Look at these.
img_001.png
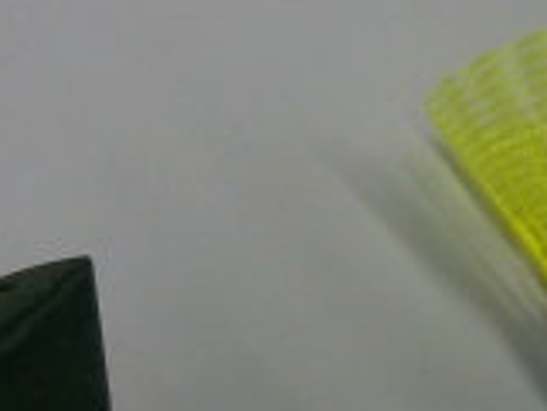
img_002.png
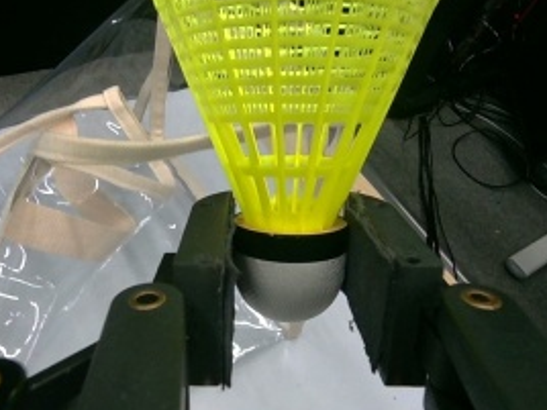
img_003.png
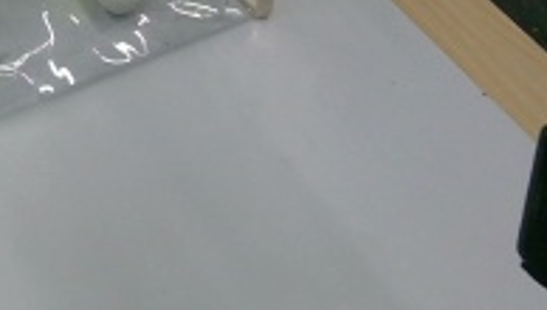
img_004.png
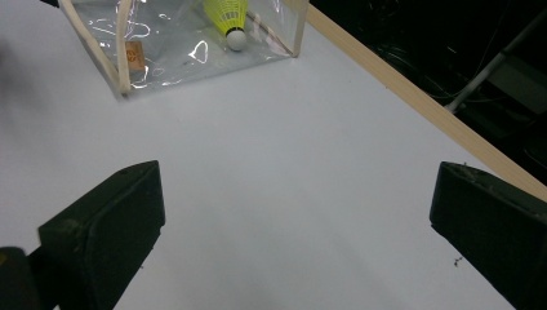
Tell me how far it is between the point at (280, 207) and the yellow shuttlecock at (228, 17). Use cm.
27.2

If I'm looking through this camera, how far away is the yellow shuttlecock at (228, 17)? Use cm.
37.9

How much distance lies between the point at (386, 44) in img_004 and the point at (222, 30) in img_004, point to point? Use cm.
186.1

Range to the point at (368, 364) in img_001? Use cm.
16.8

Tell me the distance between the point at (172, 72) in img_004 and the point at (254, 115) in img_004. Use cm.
11.3

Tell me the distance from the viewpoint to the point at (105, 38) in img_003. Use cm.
33.5

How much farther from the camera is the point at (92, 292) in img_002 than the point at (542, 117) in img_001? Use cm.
17.0

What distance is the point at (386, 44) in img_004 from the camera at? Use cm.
193.2

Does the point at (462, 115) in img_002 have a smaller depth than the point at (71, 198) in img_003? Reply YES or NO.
NO

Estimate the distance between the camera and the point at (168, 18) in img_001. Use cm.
21.7

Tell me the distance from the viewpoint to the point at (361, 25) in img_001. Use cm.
22.2

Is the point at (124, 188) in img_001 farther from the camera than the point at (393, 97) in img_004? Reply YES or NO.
NO

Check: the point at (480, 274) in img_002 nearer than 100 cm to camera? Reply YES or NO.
NO

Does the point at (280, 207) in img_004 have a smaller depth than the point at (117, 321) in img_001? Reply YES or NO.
NO

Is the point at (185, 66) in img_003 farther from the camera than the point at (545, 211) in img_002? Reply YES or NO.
NO

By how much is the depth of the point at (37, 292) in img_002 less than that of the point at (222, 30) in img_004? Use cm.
7.9

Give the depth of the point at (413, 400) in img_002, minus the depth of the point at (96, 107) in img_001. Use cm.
13.6

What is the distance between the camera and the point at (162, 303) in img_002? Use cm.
6.7

